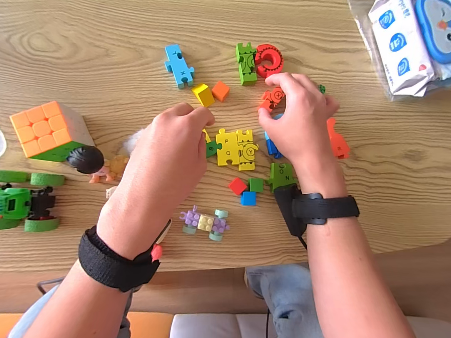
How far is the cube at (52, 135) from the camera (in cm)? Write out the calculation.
Endpoints: (20, 145), (83, 119)
Actual span ≈ 9.2 cm
Span in pixels = √((83 − 20)² + (145 − 119)²) = 68 px
Focal length ≈ 210 px
Depth = focal length × actual span ÷ span in pixels = 210 × 9.2 ÷ 68 = 28.4 cm
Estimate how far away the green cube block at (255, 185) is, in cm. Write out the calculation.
Endpoints: (248, 184), (263, 184)
Actual span ≈ 2.4 cm
Span in pixels = 263 − 248 = 15 px
Depth = focal length × actual span ÷ span in pixels = 210 × 2.4 ÷ 15 = 33.6 cm
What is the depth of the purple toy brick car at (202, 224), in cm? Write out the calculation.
Endpoints: (180, 218), (229, 227)
Actual span ≈ 7.4 cm
Span in pixels = √((229 − 180)² + (227 − 218)²) = 50 px
Depth = focal length × actual span ÷ span in pixels = 210 × 7.4 ÷ 50 = 31.1 cm
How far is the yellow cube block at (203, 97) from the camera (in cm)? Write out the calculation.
Endpoints: (196, 85), (210, 105)
Actual span ≈ 3.9 cm
Span in pixels = √((210 − 196)² + (105 − 85)²) = 24 px
Depth = focal length × actual span ÷ span in pixels = 210 × 3.9 ÷ 24 = 34.1 cm
